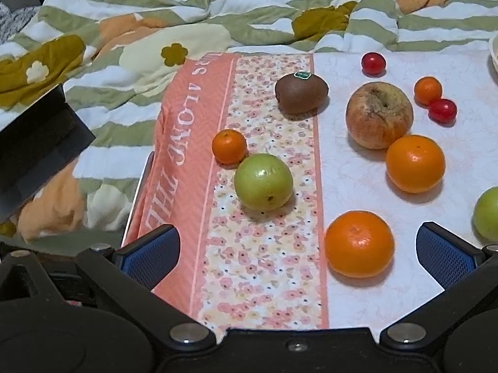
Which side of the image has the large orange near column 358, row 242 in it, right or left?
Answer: right
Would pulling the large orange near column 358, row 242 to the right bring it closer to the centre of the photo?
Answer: no
